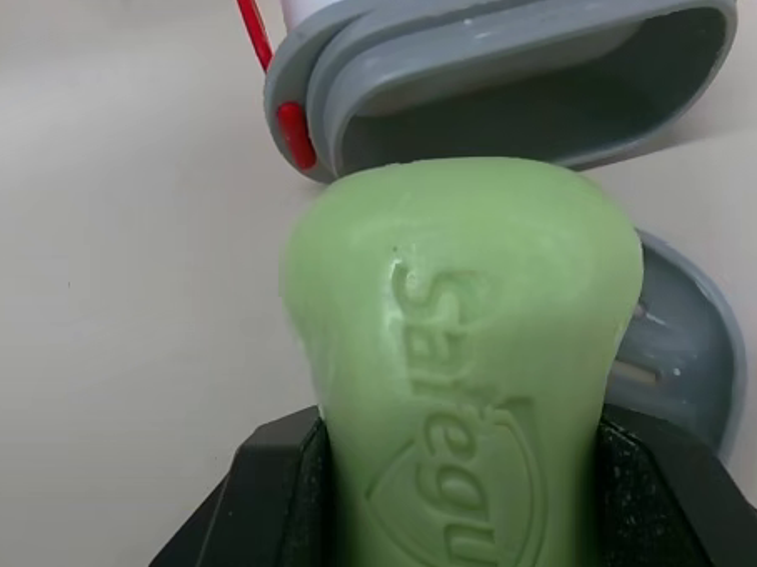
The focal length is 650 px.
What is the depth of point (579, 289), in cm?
7.8
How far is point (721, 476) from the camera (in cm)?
6.8
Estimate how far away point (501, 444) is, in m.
0.077
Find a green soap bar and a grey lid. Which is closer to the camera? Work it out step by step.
Green soap bar: pixel (461, 294), depth ≈ 7.7 cm
Grey lid: pixel (379, 72), depth ≈ 11.1 cm
Comparison: 7.7 < 11.1
Answer: green soap bar
